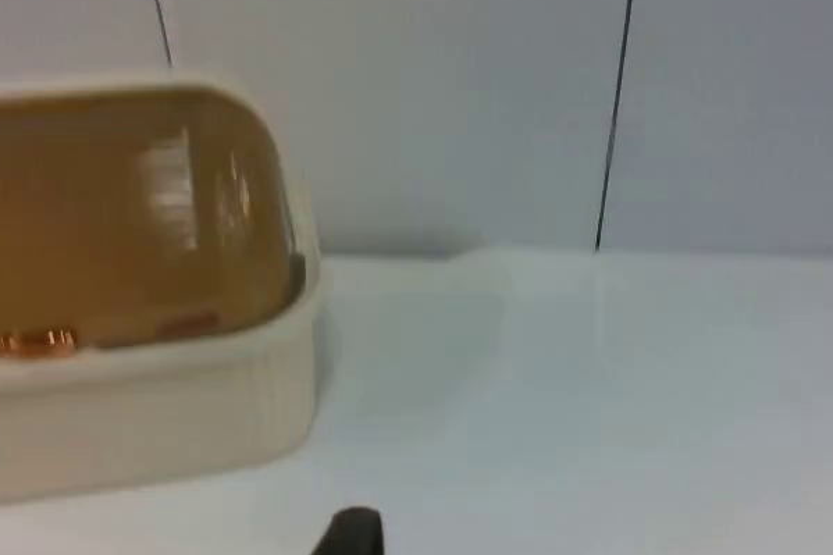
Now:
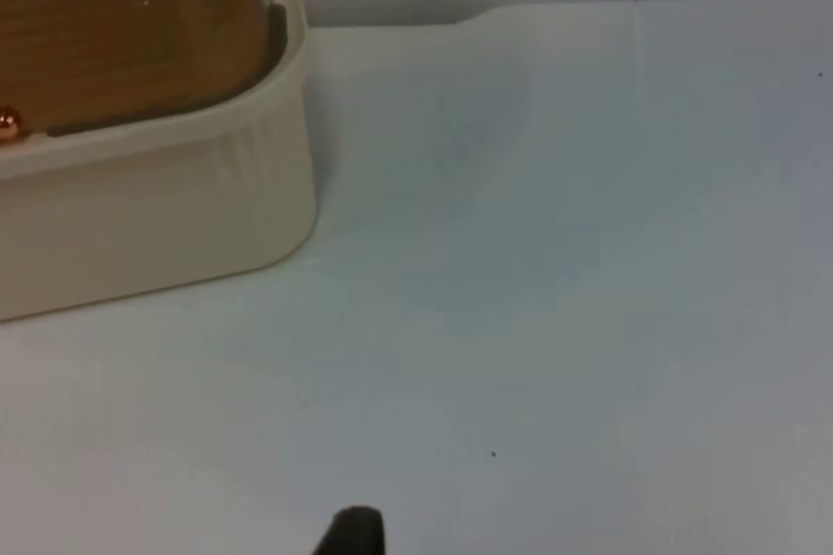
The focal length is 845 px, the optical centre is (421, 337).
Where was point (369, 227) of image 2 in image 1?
[360, 432]
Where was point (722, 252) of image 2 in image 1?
[667, 475]
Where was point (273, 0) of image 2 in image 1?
[295, 249]
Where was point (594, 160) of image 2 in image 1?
[559, 385]
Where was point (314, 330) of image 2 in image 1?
[305, 525]
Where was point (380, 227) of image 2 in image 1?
[370, 433]
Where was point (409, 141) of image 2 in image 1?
[400, 357]
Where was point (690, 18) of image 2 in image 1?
[645, 267]
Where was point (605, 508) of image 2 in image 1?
out of view
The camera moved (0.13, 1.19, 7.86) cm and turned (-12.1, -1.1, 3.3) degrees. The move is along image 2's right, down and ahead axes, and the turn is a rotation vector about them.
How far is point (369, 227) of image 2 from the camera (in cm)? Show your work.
Match in image 1: (360, 432)
Lens distortion: small
With the camera's turn undone = (360, 432) rotated by (12.1, 1.1, -3.3) degrees = (377, 256)
Disparity in y = 256 - 227 = 29 px
Pixels from centre = 256 - 337 = -81 px
Depth = (focal length * move down - pixels from centre * move ahead) / disparity = (845 * 1.19 - (-81) * 7.86) / 29 = (1005.55 - (-636.66)) / 29 = 1642.21 / 29 = 56.6 cm
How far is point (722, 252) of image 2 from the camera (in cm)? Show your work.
Match in image 1: (667, 475)
Lens distortion: small
With the camera's turn undone = (667, 475) rotated by (12.1, 1.1, -3.3) degrees = (685, 281)
Disparity in x = 685 - 722 = -37 px
Pixels from centre = 685 - 421 = 264 px
Depth = (focal length * move right - pixels from centre * move ahead) / disparity = (845 * 0.13 - 264 * 7.86) / (-37) = (109.85 - 2075.04) / (-37) = -1965.19 / (-37) = 53.1 cm
